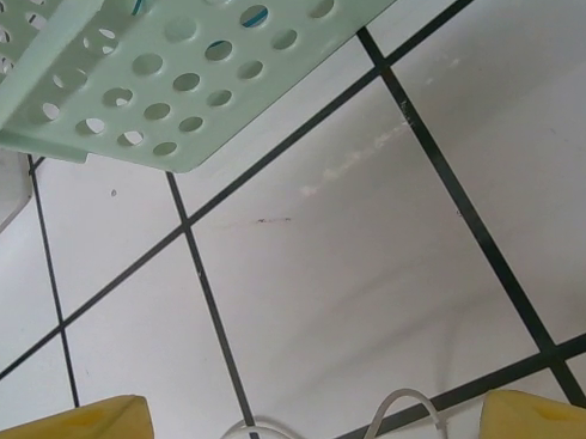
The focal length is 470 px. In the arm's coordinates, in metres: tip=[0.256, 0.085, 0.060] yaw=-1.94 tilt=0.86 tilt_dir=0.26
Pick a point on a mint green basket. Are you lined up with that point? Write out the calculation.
Mint green basket: pixel (139, 58)
Going straight down, the gripper lands at: (417, 389)
Offset right in the image ≈ -0.050 m
Offset up in the image ≈ 0.092 m
Image right, in the arm's axes = (cos(yaw), sin(yaw)) = (cos(-1.94), sin(-1.94)) = (-0.361, -0.933)
Image up, in the arm's axes = (-sin(yaw), cos(yaw)) = (0.933, -0.361)
Move = offset right × image right + offset up × image up = -0.050 × (-0.361, -0.933) + 0.092 × (0.933, -0.361) = (0.104, 0.013) m
New position = tip + move = (0.256, 0.085) + (0.104, 0.013) = (0.360, 0.098) m
Distance to move = √(0.104² + 0.013²) = 0.105 m
Lined up (within 0.02 m)? 0.105 ≥ 0.02, so no
